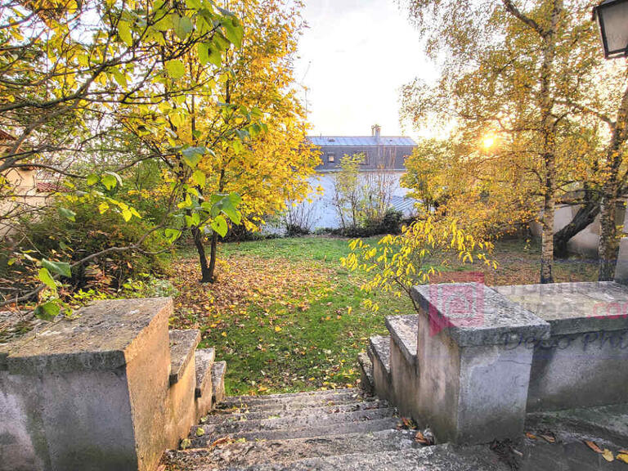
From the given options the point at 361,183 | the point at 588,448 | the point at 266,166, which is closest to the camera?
the point at 588,448

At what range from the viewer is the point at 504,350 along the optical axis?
1399 millimetres

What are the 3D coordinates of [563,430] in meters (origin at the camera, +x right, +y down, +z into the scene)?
(1.32, 1.03, 1.56)

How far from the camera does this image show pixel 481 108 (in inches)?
227

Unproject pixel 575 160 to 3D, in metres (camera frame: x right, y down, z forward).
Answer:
(4.68, -1.34, 5.28)

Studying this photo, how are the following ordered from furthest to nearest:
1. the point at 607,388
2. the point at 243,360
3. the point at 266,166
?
the point at 266,166 → the point at 243,360 → the point at 607,388

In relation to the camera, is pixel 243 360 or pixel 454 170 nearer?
pixel 243 360

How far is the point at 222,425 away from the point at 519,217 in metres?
6.76

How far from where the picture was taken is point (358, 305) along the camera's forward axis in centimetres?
612

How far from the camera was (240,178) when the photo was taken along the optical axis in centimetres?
540

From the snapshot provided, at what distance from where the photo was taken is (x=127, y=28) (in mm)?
1204

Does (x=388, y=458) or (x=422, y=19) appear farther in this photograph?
(x=422, y=19)

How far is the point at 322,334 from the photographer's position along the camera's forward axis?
16.5ft

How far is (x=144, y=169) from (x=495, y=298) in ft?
26.8

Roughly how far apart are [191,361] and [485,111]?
645 cm

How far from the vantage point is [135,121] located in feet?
6.43

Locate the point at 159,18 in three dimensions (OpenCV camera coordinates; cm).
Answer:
(-63, -88, 120)

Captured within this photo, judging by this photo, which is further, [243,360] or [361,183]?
[361,183]

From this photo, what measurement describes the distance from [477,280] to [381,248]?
370 cm

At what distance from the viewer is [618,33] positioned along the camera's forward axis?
221cm

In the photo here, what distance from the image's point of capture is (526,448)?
1.44 metres

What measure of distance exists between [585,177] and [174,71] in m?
6.91

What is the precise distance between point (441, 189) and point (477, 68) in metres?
2.96
